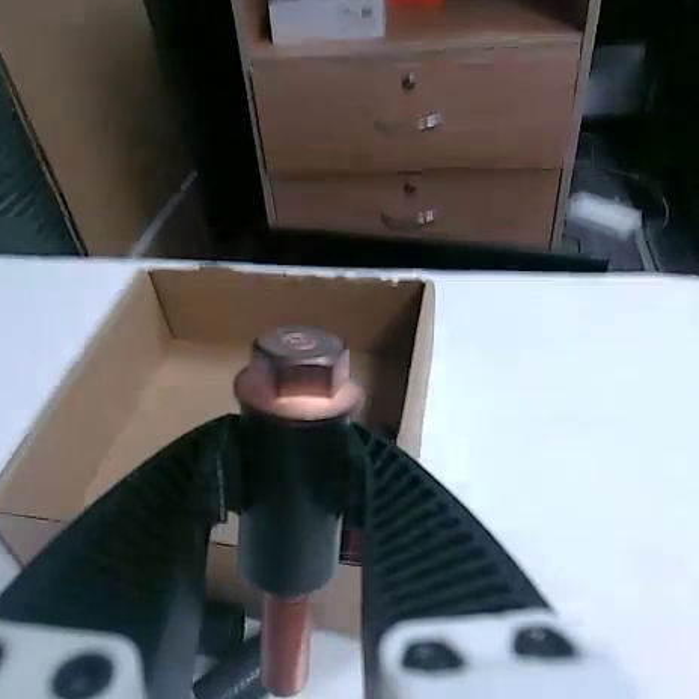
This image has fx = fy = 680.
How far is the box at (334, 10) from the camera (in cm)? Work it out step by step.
True size ≈ 18.7 cm
Edge pixels: (268, 10), (384, 10)
Size in the image = 384 − 268 = 116 px
Depth = focal length × true size / size in the image = 680 × 18.7 / 116 = 109.6 cm
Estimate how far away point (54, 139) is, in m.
1.12
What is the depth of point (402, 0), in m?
1.17
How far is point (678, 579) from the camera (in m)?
0.25
